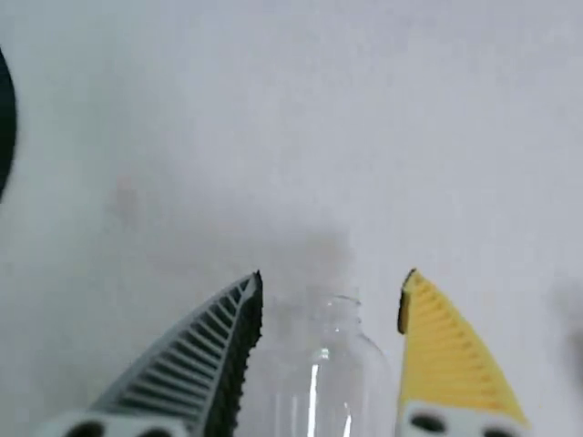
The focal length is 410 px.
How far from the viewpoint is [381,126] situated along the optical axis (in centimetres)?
17.8

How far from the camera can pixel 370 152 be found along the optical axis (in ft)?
0.580

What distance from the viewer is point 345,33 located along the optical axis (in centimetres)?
19.0

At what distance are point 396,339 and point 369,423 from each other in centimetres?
3.3

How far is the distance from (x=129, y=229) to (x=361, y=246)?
0.107 metres

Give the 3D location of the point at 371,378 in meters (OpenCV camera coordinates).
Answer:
(0.031, 0.061, 0.159)

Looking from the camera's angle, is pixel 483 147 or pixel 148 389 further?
pixel 483 147

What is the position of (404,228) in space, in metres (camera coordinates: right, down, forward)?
(0.046, 0.004, 0.168)

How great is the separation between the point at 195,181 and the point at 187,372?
0.114 metres

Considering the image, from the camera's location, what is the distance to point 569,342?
146 millimetres

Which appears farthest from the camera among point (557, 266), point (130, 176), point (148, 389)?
point (130, 176)

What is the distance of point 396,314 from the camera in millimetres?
162

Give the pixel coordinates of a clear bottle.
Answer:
[319, 373]

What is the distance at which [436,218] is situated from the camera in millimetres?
166

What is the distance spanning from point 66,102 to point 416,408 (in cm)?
21.8

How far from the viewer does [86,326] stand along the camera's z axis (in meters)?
0.187

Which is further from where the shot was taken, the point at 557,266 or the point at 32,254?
the point at 32,254

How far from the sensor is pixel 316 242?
0.570 feet
